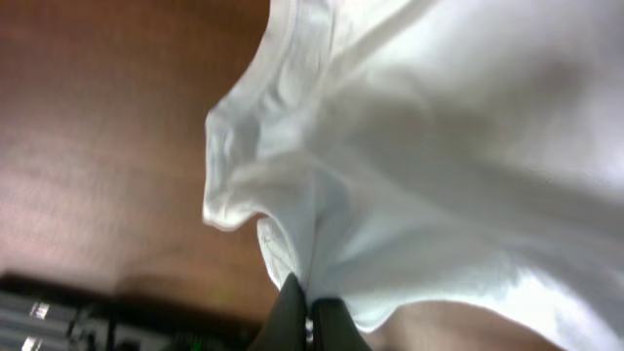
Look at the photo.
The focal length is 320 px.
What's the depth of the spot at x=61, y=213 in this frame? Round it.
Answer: 0.28 m
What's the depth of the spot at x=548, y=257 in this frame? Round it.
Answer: 0.28 m
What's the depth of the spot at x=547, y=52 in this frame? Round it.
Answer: 0.25 m
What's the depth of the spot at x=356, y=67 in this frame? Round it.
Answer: 0.25 m
